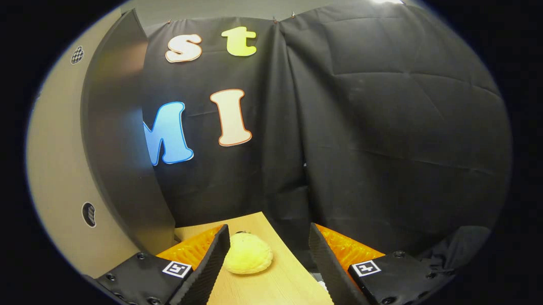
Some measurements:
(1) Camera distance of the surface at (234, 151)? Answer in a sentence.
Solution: The distance from the camera to the surface at (234, 151) is 77.4 cm.
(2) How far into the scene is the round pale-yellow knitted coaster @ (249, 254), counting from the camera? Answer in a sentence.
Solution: The round pale-yellow knitted coaster @ (249, 254) appears at a camera distance of 38.2 cm.
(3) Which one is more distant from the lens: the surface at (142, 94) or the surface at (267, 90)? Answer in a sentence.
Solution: Between the surface at (142, 94) and the surface at (267, 90), the greater distance from the camera belongs to the surface at (267, 90).
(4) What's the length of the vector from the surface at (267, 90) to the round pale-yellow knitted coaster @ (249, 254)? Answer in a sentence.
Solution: The estimated distance from the round pale-yellow knitted coaster @ (249, 254) to the surface at (267, 90) is 81.0 cm.
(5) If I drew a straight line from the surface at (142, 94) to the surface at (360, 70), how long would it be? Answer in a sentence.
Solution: The real-world distance between the surface at (142, 94) and the surface at (360, 70) is approximately 92.5 cm.
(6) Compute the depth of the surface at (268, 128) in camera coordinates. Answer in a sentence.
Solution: The range from the camera to the surface at (268, 128) is 81.5 cm.
